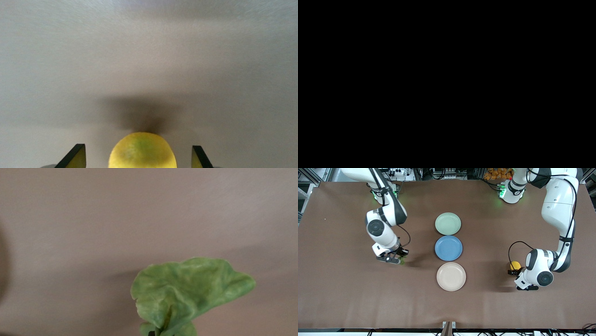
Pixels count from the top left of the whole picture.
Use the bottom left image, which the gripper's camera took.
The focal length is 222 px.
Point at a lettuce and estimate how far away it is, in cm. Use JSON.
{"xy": [189, 293], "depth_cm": 15.2}
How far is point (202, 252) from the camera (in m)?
0.303
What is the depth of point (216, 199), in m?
0.294
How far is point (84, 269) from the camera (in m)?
0.304
